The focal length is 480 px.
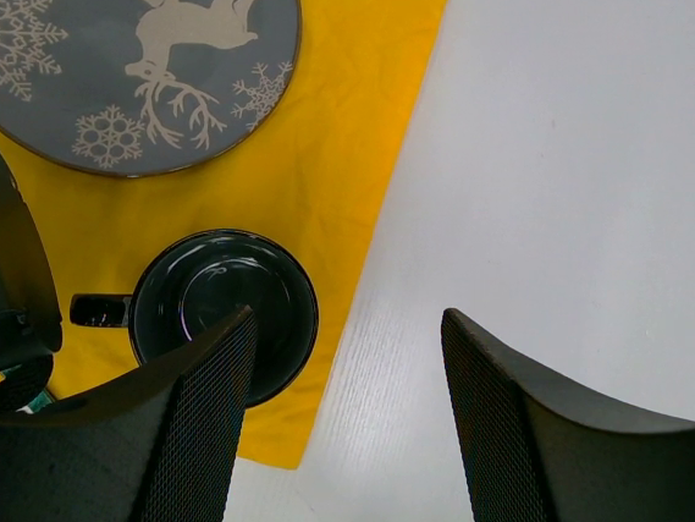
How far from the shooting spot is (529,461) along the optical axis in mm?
74

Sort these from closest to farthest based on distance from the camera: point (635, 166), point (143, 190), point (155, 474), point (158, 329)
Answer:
1. point (155, 474)
2. point (158, 329)
3. point (143, 190)
4. point (635, 166)

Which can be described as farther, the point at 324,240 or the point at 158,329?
the point at 324,240

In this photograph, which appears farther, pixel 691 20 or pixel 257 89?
pixel 691 20

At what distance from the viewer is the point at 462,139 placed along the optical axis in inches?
13.81

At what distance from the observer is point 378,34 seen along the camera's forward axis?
13.24 inches

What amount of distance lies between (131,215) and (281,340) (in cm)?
12.5

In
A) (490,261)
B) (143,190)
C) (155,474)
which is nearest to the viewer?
(155,474)

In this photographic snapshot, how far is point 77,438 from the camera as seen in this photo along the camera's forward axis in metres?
0.055

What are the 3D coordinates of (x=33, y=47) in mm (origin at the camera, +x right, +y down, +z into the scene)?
(-193, -131, 293)

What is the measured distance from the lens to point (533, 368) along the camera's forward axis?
9.6cm

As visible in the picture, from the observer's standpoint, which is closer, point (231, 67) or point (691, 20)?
point (231, 67)

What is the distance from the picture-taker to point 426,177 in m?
0.344

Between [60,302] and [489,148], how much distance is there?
0.309 metres

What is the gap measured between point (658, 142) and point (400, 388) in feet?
0.954

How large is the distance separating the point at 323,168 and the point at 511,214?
0.476 feet

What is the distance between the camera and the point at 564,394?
0.081 meters

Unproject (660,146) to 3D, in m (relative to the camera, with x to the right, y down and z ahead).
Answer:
(0.256, -0.094, 0.384)

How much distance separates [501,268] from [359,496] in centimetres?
19.1

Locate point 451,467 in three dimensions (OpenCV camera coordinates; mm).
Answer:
(75, 149, 342)

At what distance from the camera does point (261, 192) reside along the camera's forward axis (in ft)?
1.053

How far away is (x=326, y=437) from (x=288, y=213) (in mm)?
154

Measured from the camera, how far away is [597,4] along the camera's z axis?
0.379 m
